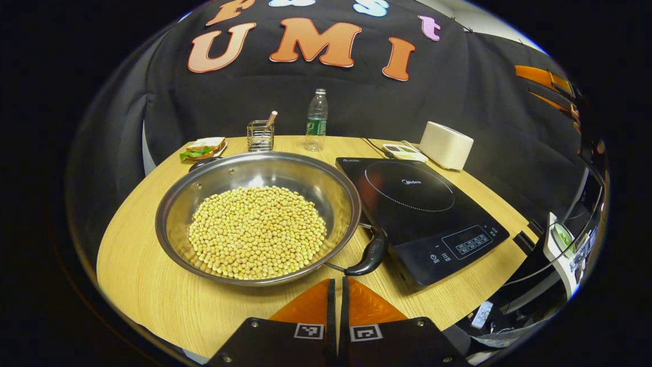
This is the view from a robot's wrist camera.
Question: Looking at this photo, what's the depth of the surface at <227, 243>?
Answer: 200 millimeters

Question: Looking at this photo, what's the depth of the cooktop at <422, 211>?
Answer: 263 millimeters

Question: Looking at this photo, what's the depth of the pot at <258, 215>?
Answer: 253 millimeters

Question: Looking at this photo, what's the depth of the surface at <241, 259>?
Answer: 183 millimeters

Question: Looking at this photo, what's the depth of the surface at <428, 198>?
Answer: 301 millimeters

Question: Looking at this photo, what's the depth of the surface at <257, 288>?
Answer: 167 millimeters

